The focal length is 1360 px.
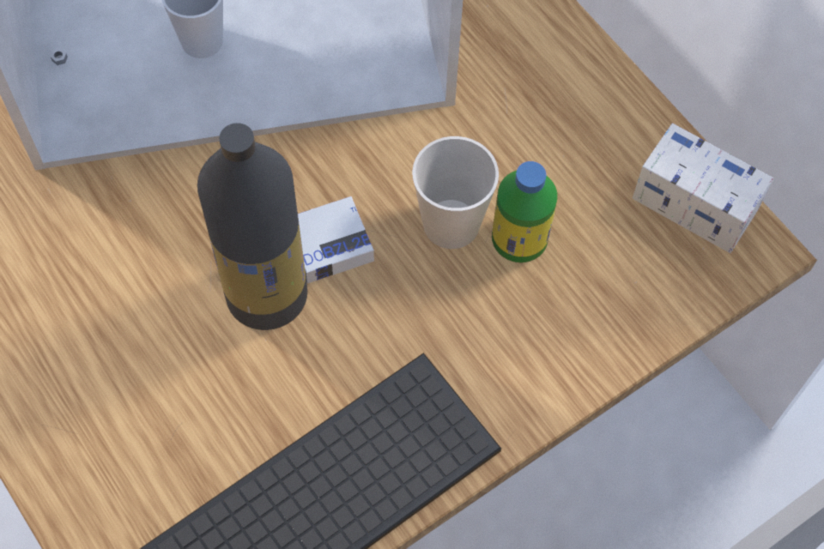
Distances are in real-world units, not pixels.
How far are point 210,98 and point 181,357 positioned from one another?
315 millimetres

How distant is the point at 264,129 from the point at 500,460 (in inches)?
18.18

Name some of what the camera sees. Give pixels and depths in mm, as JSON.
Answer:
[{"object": "cup", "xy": [454, 186], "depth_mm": 1477}, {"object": "nut", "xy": [58, 53], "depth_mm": 1563}]

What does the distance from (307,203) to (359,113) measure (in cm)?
12.4

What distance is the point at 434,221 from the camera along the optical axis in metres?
1.42

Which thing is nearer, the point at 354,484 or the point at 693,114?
the point at 354,484

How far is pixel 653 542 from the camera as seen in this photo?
86.99 inches

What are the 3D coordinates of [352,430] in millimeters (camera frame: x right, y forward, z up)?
(-60, 1367, -157)

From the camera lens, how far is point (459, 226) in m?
1.41

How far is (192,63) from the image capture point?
5.132 ft

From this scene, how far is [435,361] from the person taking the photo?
1.42 metres

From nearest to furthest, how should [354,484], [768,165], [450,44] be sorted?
1. [354,484]
2. [450,44]
3. [768,165]

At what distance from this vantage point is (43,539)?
4.355ft

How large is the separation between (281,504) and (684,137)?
0.58 metres

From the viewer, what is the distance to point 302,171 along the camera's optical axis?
4.973ft

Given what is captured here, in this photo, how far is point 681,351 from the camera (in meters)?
1.43

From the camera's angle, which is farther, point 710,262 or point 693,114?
point 693,114

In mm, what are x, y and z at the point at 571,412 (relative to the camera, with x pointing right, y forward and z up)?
(163, 1393, -141)
